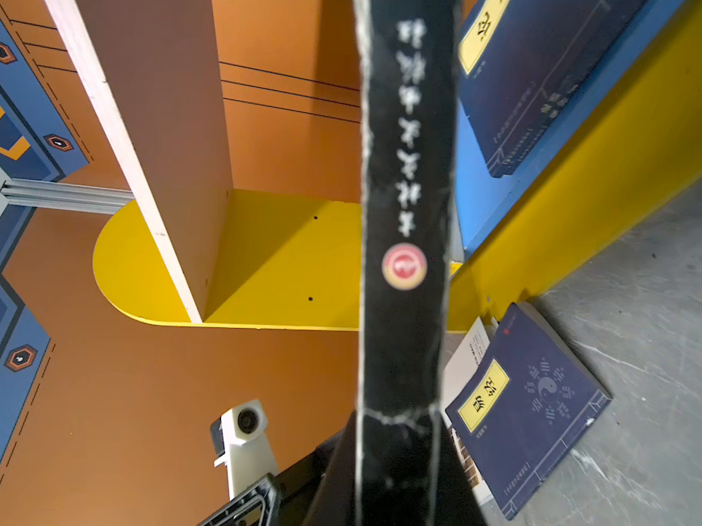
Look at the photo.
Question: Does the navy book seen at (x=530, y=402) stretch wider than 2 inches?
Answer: yes

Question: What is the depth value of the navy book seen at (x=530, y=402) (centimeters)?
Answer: I'd estimate 39.2 centimeters.

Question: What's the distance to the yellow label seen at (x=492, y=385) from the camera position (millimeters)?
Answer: Depth: 442 millimeters.

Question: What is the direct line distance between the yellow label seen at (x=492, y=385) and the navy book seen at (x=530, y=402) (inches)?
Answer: I get 2.3 inches.

